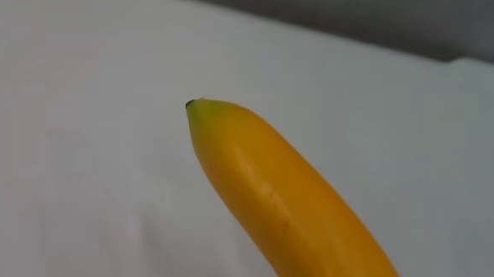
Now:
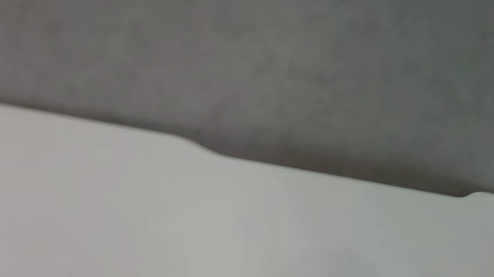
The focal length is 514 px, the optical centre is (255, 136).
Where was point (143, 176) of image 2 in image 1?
[79, 2]
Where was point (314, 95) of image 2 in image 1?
out of view
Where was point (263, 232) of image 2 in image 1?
[223, 76]
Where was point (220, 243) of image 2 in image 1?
[168, 83]
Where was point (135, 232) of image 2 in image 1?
[62, 63]
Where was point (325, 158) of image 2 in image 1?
[309, 4]
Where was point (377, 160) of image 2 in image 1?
[370, 10]
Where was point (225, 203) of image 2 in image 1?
[180, 41]
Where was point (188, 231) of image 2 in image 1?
[129, 68]
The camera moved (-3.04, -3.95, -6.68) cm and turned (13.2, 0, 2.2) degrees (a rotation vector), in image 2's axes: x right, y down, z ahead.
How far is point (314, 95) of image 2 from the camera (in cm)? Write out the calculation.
In image 1: out of view, so can't triangulate
Depth: about 54.6 cm
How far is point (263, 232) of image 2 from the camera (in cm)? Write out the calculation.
In image 1: (223, 76)
Lens distortion: small
Without the rotation = (223, 76) rotated by (-13.2, 0, -2.2) degrees = (223, 196)
Parallax in x = 223 - 263 = -40 px
Pixels from centre = 223 - 255 = -32 px
Depth = (focal length * move right - pixels from centre * move ahead) / parallax = (514 * (-3.04) - (-32) * (-6.68)) / (-40) = (-1562.56 - 213.76) / (-40) = -1776.32 / (-40) = 44.4 cm
